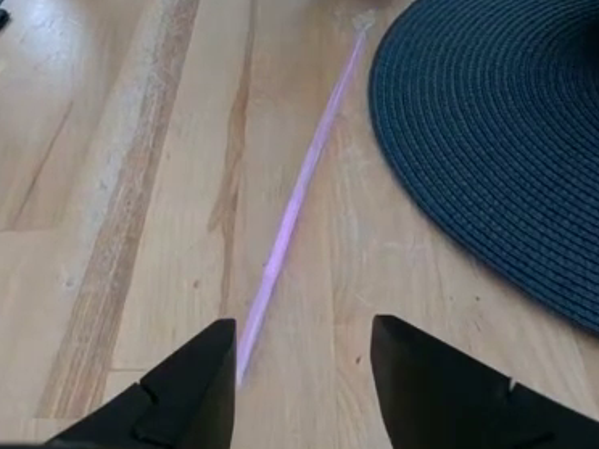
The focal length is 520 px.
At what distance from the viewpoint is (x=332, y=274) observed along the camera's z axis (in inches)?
9.40

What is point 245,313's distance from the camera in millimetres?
227

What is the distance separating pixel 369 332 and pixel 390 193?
81 millimetres

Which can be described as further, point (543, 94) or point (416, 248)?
point (543, 94)

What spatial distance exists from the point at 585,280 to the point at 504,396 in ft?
0.603

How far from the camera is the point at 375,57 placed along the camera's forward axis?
1.131 ft

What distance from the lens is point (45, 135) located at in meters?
0.315

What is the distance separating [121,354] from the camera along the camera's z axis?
215 millimetres

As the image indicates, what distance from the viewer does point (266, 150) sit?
0.970 ft

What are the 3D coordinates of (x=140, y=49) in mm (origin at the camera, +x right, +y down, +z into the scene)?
(-116, -128, 374)

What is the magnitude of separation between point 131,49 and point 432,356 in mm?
357

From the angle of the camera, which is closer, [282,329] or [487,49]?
[282,329]

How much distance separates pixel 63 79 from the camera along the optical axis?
356mm

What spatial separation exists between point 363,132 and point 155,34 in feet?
0.623

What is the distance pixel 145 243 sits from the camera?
0.255 meters

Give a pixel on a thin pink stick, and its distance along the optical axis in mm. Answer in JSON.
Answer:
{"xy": [297, 197], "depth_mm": 271}

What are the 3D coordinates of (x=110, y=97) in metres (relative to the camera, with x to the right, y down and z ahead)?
(-0.126, -0.084, 0.338)

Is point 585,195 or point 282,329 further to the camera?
point 585,195
